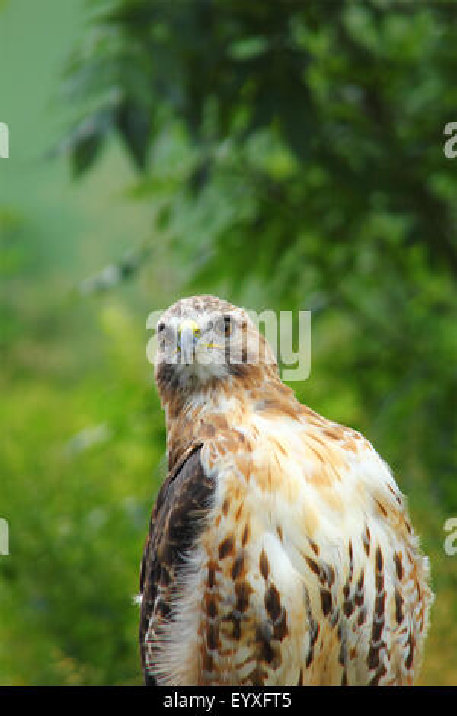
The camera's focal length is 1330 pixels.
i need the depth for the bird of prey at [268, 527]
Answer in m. about 0.828 meters
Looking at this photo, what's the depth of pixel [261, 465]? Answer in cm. about 83.5 centimeters
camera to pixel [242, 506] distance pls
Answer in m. about 0.829 meters
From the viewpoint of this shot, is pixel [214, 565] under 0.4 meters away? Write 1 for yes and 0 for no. 0
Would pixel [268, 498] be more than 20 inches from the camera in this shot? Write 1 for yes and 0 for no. 1
